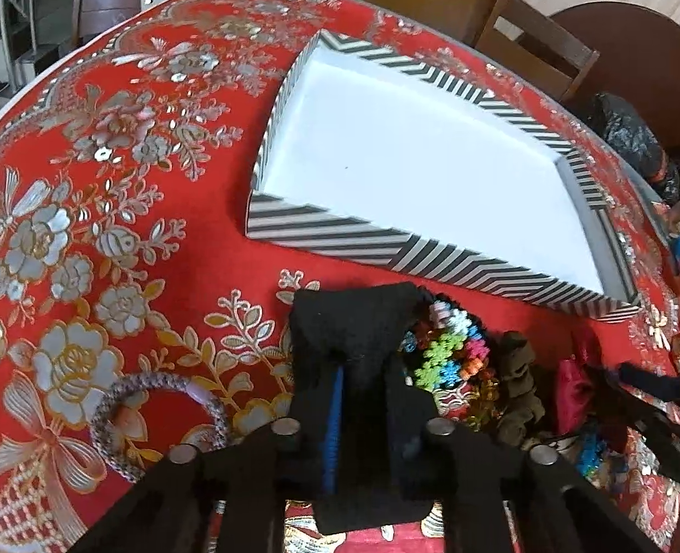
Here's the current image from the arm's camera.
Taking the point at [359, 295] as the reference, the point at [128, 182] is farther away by 1.2in.
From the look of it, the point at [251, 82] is 9.6in from the camera.
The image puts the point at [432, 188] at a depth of 9.3in.
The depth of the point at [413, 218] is 8.5in.
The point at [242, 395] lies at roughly 5.4in from the camera.
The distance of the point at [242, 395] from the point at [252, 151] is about 5.9in.
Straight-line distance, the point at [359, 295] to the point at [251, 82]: 8.5in.
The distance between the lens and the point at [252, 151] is 8.1in.
